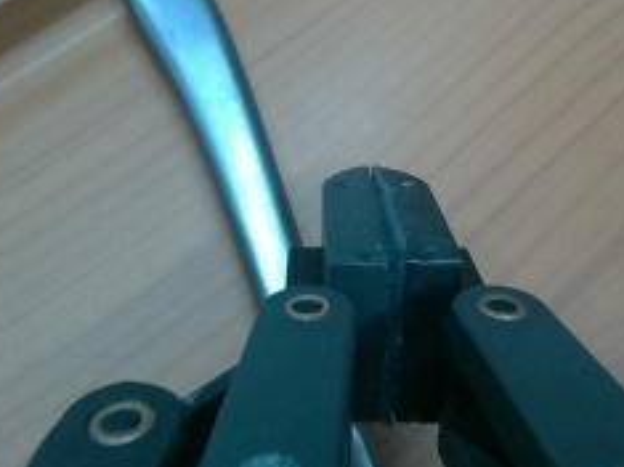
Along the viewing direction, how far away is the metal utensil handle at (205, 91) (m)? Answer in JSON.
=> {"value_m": 0.11}
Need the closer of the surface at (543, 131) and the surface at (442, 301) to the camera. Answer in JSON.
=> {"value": "surface at (442, 301)"}
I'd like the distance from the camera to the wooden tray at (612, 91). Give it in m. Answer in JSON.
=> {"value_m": 0.14}
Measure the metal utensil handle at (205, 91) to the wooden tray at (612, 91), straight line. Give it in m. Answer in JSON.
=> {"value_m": 0.10}
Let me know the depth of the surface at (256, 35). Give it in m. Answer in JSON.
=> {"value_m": 0.13}
